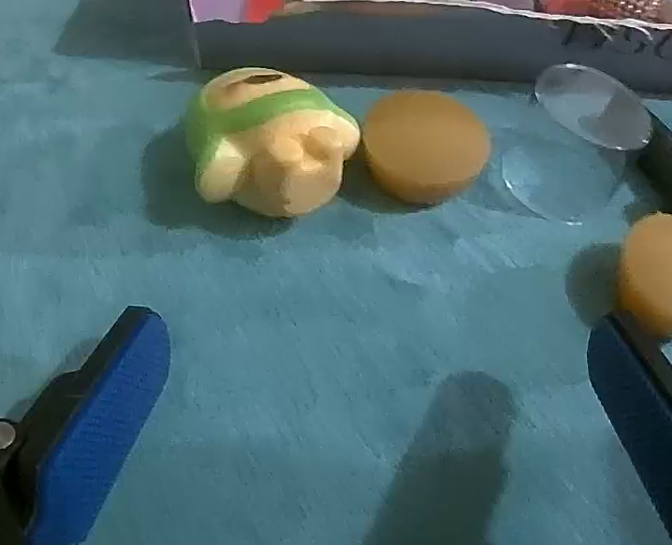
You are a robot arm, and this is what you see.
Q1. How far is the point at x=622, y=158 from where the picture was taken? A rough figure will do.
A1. 15 centimetres.

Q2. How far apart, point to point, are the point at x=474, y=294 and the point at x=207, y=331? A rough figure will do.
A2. 7 centimetres.

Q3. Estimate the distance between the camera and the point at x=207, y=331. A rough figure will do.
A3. 14 centimetres.

